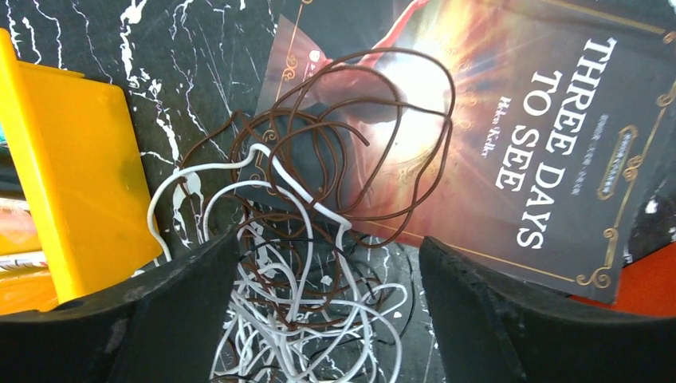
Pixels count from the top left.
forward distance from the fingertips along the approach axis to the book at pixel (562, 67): 8 cm
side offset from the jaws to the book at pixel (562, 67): Right: 12 cm
